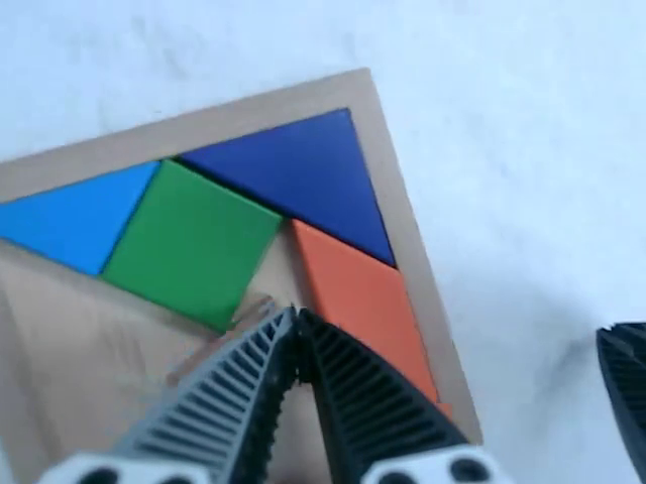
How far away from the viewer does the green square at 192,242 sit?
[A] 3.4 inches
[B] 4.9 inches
B
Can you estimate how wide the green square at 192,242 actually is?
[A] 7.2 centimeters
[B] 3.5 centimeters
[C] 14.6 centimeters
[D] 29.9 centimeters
B
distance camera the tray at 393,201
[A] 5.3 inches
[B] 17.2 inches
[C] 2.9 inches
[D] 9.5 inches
A
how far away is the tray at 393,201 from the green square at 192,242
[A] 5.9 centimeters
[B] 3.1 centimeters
A
